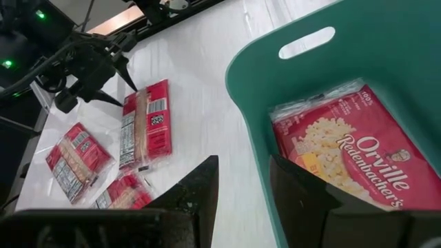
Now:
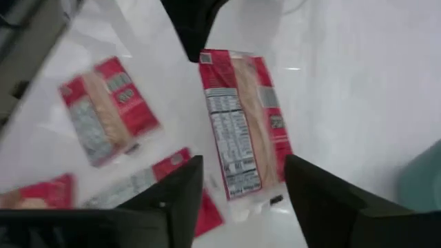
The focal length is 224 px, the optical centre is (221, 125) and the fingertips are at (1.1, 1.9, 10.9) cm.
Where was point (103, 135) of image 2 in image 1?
[74, 179]
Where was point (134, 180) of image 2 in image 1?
[96, 202]
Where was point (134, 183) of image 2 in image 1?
[97, 204]
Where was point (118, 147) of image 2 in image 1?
[84, 183]
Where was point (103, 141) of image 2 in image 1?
[75, 183]
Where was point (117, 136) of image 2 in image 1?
[83, 176]
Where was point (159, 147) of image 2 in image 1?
[111, 173]
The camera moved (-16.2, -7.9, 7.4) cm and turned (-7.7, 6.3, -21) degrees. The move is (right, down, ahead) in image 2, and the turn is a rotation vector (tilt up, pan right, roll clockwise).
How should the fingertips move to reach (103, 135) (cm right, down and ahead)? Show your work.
In image 1: (74, 179)
Lens distortion: small
Corrected for the turn = (74, 179) rotated by (7.7, -6.3, 21) degrees = (32, 87)
Parallax in x = 32 - 103 = -71 px
Pixels from centre = 32 - 221 = -189 px
Depth = (focal length · move right - pixels from centre · move ahead) / parallax = (224 · (-16.2) - (-189) · 7.4) / (-71) = (-3628.8 - (-1398.6)) / (-71) = -2230.2 / (-71) = 31.4 cm
Right of the camera ≈ -16.7 cm
Down from the camera ≈ 1.4 cm
Offset = (right, down, depth) - fingertips = (-16.7, 1.4, 31.4) - (1.1, 1.9, 10.9) = (-17.8, -0.5, 20.5) cm
If I closed now, would that point be between the fingertips? no
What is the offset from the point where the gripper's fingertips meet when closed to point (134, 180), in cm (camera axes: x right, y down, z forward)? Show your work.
In image 1: (96, 202)
Lens distortion: small
Corrected for the turn = (96, 202) rotated by (7.7, -6.3, 21) degrees = (50, 118)
Parallax in x = 50 - 134 = -84 px
Pixels from centre = 50 - 221 = -171 px
Depth = (focal length · move right - pixels from centre · move ahead) / parallax = (224 · (-16.2) - (-171) · 7.4) / (-84) = (-3628.8 - (-1265.4)) / (-84) = -2363.4 / (-84) = 28.1 cm
Right of the camera = (x - centre x) · depth / focal length = (134 - 221) · 28.1 / 224 = -10.9 cm
Down from the camera = (y - centre y) · depth / focal length = (180 - 125) · 28.1 / 224 = 6.9 cm
Offset = (right, down, depth) - fingertips = (-10.9, 6.9, 28.1) - (1.1, 1.9, 10.9) = (-12.0, 5.0, 17.2) cm
If I closed now, would that point be between the fingertips? no
